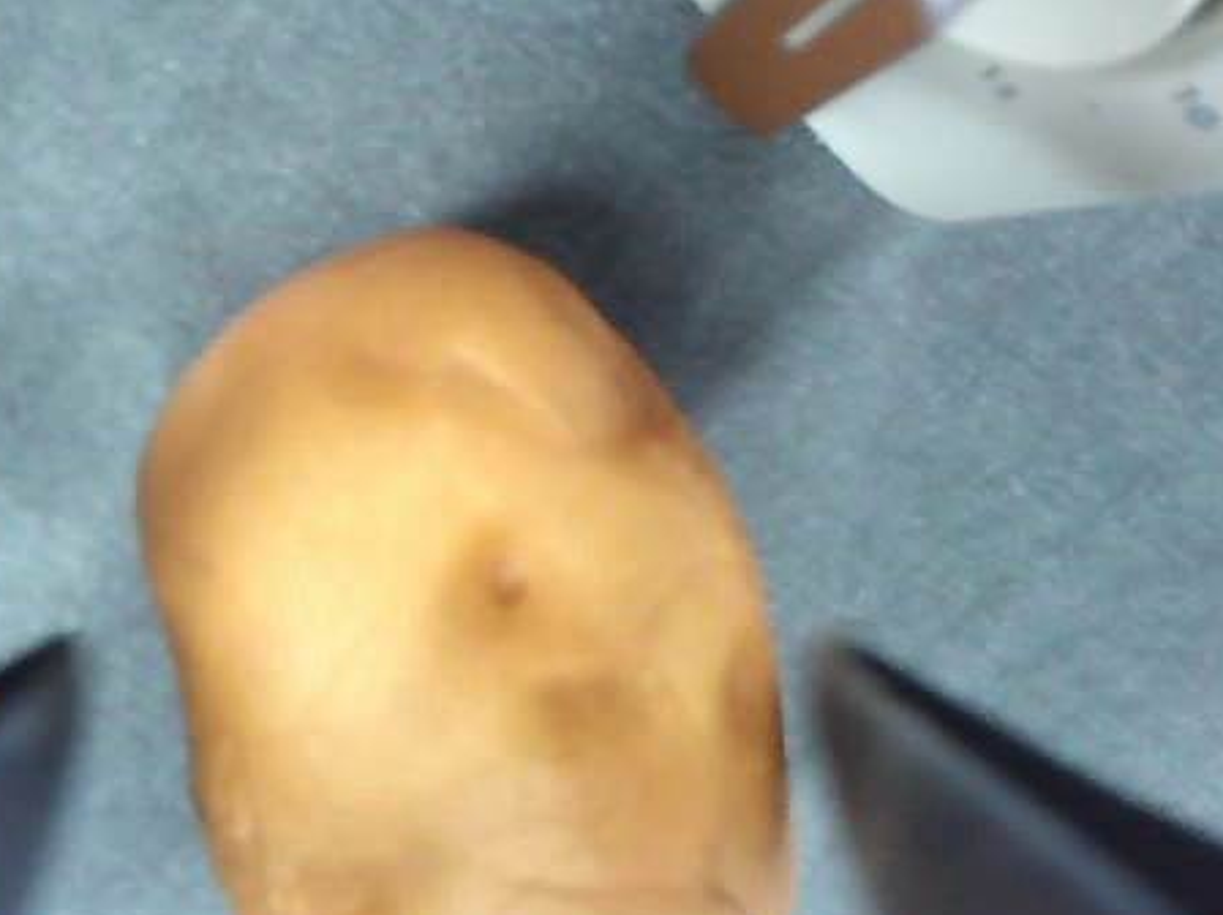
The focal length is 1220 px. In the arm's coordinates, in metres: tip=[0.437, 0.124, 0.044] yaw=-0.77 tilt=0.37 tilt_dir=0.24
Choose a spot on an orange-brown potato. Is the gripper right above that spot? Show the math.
Orange-brown potato: at (469, 624)
Spot straight below the gripper: (461, 663)
Error right in the image ~ -0.006 m
Error up in the image ~ 0.011 m
Image right, in the arm's axes = (cos(yaw), sin(yaw)) = (cos(-0.77), sin(-0.77)) = (0.718, -0.696)
Image up, in the arm's axes = (-sin(yaw), cos(yaw)) = (0.696, 0.718)
Move = error right * image right + error up * image up = -0.006 * (0.718, -0.696) + 0.011 * (0.696, 0.718) = (0.003, 0.012) m
Goal = tip + move = (0.437, 0.124) + (0.003, 0.012) = (0.440, 0.136) m
Length of the move = sqrt(0.003**2 + 0.012**2) = 0.012 m
Lined up (within 0.02 m)? 0.012 < 0.02, so yes
